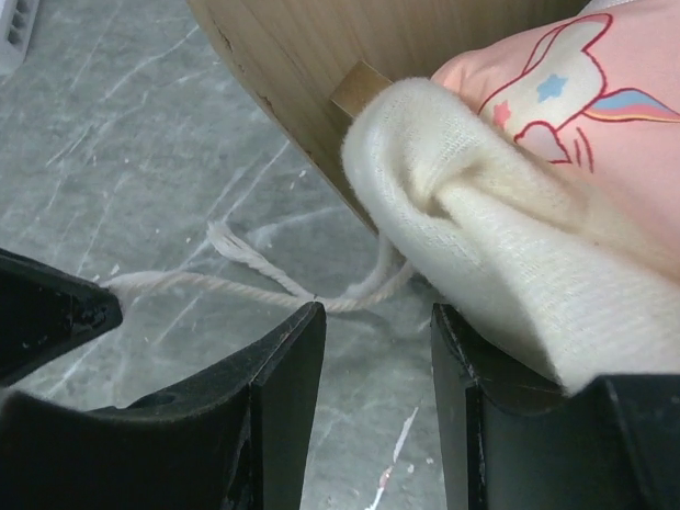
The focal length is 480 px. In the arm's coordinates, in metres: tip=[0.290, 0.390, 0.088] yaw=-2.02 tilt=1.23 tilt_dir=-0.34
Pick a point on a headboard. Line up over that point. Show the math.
Headboard: at (296, 59)
Where the gripper would land: (431, 349)
Error right in the picture ~ 0.002 m
Error up in the picture ~ 0.043 m
Picture right, in the arm's axes = (cos(yaw), sin(yaw)) = (cos(-2.02), sin(-2.02)) = (-0.434, -0.901)
Picture up, in the arm's axes = (-sin(yaw), cos(yaw)) = (0.901, -0.434)
Move = error right * picture right + error up * picture up = 0.002 * (-0.434, -0.901) + 0.043 * (0.901, -0.434) = (0.038, -0.020) m
New position = tip + move = (0.290, 0.390) + (0.038, -0.020) = (0.328, 0.370) m
Distance to move = sqrt(0.038**2 + (-0.020)**2) = 0.043 m
Lined up before moving (within 0.02 m)? 0.043 >= 0.02, so no
